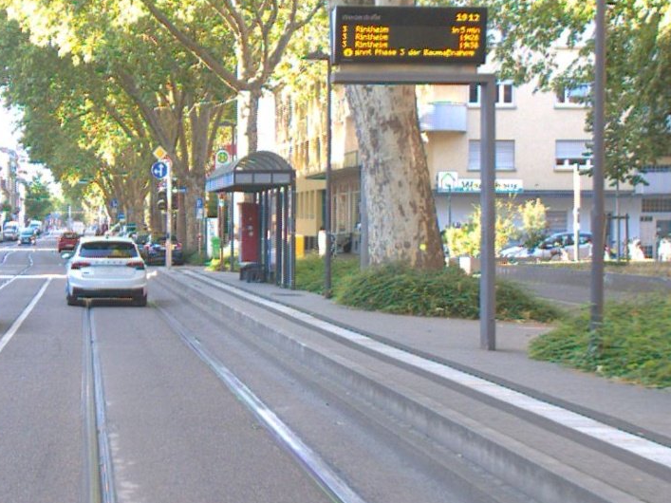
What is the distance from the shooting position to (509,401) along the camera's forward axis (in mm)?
11166

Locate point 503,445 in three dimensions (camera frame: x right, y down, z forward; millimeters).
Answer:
(966, 1082, 9201)

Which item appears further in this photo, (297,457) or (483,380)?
(483,380)

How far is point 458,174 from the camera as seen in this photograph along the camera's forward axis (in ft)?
238

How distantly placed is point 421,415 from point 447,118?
60.5m

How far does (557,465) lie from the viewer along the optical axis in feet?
26.8

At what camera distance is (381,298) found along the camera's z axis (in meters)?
25.0

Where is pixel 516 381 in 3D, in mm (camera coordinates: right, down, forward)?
(1464, 1006, 12871)

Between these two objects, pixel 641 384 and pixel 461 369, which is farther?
pixel 461 369

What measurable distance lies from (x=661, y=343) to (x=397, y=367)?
2.28m

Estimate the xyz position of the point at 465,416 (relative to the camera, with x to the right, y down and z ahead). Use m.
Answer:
(0.84, 1.03, 10.26)

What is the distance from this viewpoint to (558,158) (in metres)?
77.9

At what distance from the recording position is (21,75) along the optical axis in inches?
2572

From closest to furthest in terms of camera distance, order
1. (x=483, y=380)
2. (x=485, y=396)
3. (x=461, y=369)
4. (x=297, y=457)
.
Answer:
(x=297, y=457), (x=485, y=396), (x=483, y=380), (x=461, y=369)

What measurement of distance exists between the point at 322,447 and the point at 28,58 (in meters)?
56.4

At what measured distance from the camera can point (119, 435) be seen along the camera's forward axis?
11.6 metres

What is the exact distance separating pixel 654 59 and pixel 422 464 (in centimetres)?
2623

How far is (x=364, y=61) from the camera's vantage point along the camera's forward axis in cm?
1649

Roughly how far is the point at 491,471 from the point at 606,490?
1.91 meters

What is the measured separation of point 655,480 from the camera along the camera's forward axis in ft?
25.1

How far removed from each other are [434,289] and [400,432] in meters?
13.7

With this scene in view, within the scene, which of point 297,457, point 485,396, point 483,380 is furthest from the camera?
point 483,380

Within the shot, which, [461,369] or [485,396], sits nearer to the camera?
[485,396]
